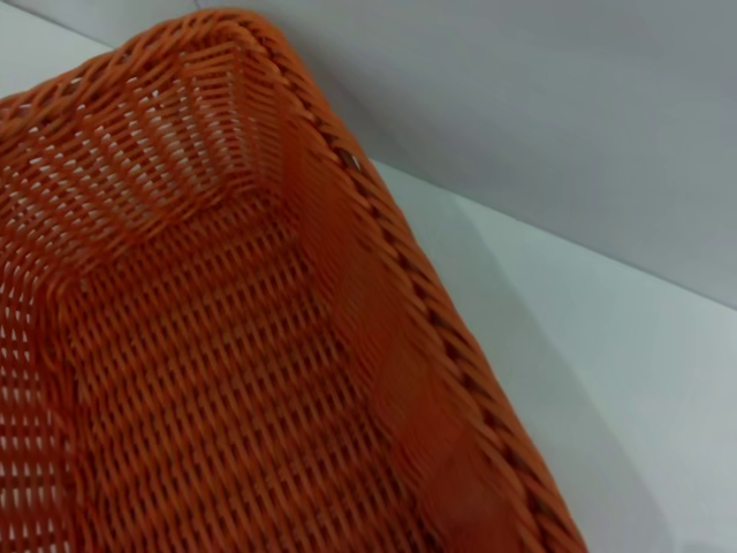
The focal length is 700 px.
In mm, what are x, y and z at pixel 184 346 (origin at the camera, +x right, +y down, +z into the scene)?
(-105, 37, 384)

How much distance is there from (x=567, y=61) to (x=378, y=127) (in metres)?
0.151

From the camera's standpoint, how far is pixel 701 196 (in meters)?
0.295

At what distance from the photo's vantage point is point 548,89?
0.943 ft

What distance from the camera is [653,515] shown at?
32.3cm

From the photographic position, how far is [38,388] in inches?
14.72

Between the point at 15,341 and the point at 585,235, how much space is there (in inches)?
12.20

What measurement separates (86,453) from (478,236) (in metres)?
0.243

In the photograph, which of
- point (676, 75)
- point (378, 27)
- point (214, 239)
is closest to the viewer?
point (676, 75)

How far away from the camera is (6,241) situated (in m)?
0.370

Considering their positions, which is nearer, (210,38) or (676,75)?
(676,75)

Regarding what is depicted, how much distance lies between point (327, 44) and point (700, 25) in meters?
0.188

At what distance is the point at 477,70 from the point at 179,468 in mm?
238

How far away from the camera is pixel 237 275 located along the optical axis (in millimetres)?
400

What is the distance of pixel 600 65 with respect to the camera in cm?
25.9

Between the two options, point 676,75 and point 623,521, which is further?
point 623,521

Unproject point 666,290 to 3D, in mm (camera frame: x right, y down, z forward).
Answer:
(152, 7, 369)

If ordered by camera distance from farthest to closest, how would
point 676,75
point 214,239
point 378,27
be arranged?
1. point 214,239
2. point 378,27
3. point 676,75

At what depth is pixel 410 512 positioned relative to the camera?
1.059 feet

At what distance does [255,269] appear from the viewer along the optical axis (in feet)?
1.313

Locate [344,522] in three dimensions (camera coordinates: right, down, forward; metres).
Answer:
(-0.015, 0.113, 0.325)

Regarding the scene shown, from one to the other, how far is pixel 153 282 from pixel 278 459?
0.135 metres
